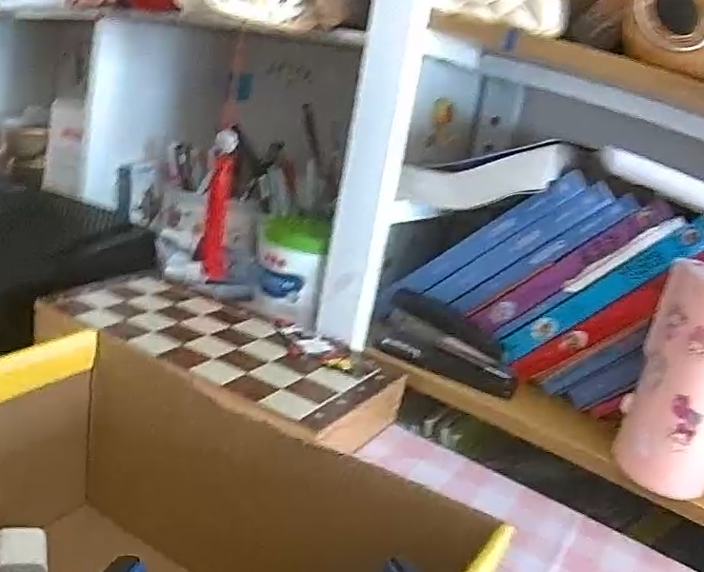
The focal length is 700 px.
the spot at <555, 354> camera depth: 59.1 cm
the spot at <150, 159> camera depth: 89.8 cm
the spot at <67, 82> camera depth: 114.5 cm
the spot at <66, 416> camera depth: 35.5 cm
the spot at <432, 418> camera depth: 62.7 cm
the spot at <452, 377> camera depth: 59.6 cm
